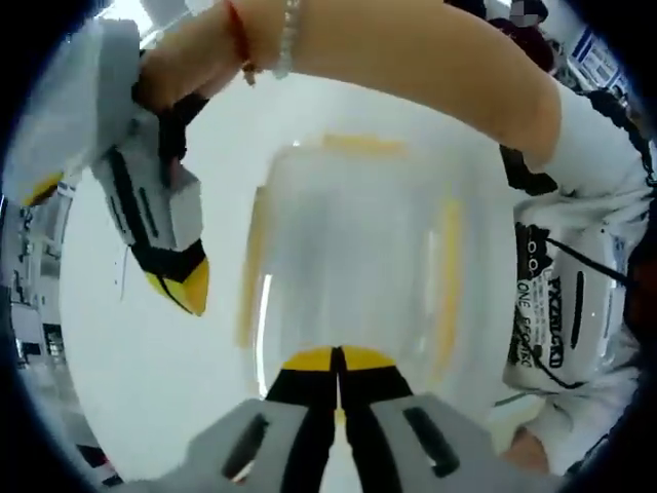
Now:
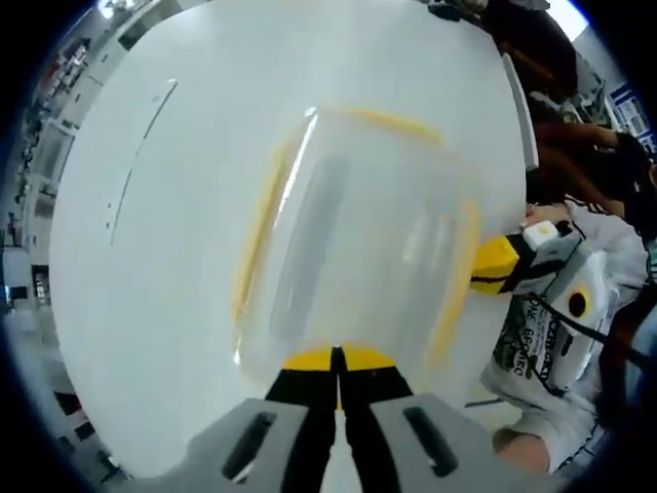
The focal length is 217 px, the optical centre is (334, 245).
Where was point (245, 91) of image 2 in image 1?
[226, 138]
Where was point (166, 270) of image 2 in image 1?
[176, 309]
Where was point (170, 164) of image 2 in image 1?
hidden
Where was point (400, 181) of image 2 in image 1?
[376, 196]
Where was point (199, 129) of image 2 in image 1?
hidden
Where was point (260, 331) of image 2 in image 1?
[266, 355]
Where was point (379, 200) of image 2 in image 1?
[358, 218]
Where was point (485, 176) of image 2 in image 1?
[460, 172]
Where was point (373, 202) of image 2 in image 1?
[352, 221]
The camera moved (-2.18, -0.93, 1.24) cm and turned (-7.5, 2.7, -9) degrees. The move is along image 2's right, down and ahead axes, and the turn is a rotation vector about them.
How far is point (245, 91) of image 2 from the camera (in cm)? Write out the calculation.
In image 1: (226, 138)
Lens distortion: too large to triangulate
Depth ≈ 19.9 cm
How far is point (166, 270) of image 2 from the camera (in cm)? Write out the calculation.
In image 1: (176, 309)
Lens distortion: too large to triangulate
Depth ≈ 19.2 cm
